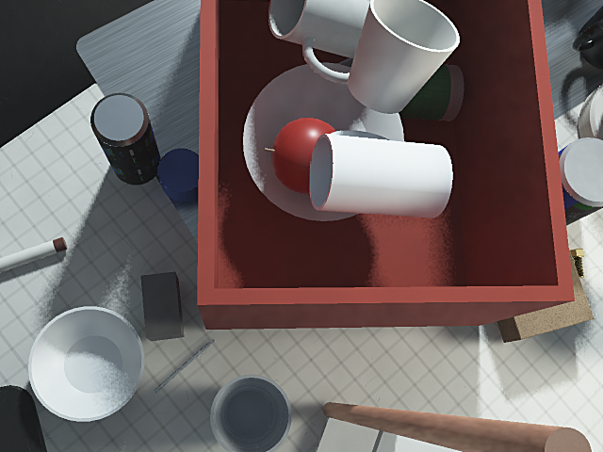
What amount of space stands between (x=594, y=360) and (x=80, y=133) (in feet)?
2.051

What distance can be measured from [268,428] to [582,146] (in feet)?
1.415

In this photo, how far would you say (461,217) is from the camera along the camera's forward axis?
0.799 meters

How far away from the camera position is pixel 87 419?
67.7cm

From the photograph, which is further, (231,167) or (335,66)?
(231,167)

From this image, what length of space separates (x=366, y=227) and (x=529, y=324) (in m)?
0.201

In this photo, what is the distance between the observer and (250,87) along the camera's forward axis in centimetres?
80.9

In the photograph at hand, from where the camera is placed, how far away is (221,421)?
68.4 centimetres

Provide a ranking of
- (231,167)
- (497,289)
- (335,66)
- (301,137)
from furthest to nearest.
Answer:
(231,167)
(335,66)
(301,137)
(497,289)

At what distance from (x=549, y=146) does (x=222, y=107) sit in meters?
0.371

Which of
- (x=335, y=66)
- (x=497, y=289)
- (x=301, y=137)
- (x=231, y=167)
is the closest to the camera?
(x=497, y=289)

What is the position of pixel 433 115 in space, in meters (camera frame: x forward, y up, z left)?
(0.768, 0.121, -0.145)

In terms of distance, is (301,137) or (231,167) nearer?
(301,137)

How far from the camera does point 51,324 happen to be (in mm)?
695

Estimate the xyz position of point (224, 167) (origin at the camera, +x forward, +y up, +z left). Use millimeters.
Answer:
(784, 66, 86)

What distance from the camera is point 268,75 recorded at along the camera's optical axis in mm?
815

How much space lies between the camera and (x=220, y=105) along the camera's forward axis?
800 mm

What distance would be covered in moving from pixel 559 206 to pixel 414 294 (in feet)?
0.479

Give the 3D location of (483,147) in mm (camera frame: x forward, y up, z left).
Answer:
(729, 82, -190)

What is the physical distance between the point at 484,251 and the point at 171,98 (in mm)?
387

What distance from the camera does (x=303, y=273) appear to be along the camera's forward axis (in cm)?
76.6

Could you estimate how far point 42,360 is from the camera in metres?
0.701
